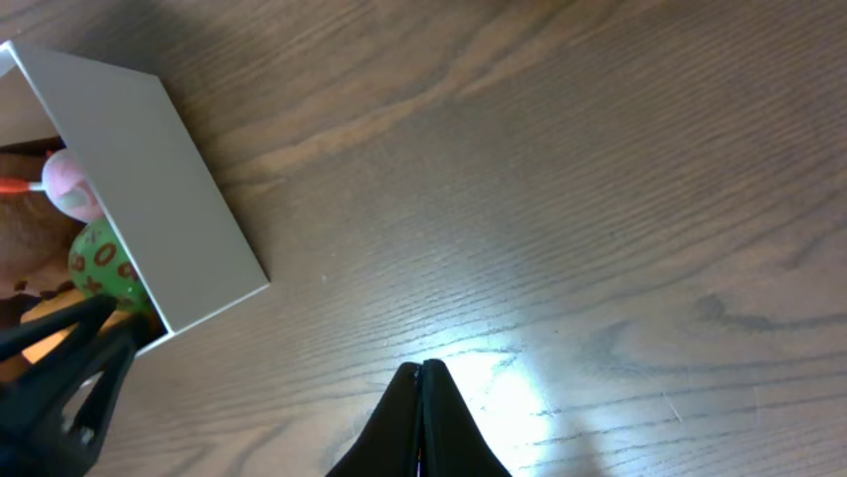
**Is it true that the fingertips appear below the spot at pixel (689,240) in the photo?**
Yes

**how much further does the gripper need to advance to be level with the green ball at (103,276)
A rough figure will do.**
Around 156 mm

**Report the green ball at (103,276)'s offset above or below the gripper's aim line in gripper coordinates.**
61 mm down

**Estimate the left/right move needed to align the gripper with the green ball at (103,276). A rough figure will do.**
196 mm to the left

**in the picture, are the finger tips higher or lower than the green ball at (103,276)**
Lower

